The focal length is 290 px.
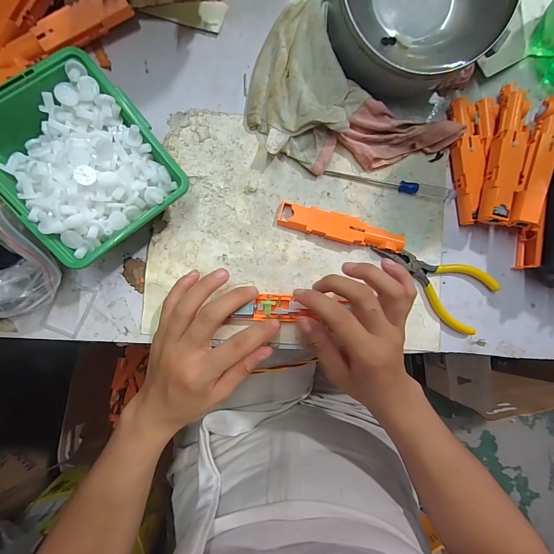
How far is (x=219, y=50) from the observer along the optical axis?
0.915 feet

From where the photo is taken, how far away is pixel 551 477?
0.954 metres

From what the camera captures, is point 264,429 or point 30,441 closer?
point 264,429

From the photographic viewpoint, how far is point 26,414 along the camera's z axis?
0.805m

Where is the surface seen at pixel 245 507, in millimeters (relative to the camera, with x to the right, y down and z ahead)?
(-30, 220, 280)

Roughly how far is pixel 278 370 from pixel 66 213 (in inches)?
10.78

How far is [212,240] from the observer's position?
0.882 ft

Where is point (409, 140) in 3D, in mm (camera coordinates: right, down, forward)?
(127, -131, 280)

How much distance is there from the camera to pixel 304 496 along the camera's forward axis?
275 mm

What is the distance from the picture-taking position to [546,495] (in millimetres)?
952

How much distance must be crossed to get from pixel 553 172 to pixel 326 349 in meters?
0.261

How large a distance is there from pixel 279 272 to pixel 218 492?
23.7 centimetres

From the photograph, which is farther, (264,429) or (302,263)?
(264,429)

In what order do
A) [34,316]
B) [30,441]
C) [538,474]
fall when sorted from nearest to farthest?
[34,316], [30,441], [538,474]

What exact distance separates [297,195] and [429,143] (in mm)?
137

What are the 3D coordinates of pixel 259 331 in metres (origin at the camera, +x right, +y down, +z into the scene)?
(-0.014, 0.043, 0.232)

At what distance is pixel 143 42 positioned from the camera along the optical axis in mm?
272

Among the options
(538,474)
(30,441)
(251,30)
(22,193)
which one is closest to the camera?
(22,193)

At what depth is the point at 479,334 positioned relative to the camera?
0.947ft

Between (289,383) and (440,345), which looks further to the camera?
(289,383)

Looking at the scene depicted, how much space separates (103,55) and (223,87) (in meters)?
0.110

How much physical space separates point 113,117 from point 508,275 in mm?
379

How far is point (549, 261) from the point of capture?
262 millimetres
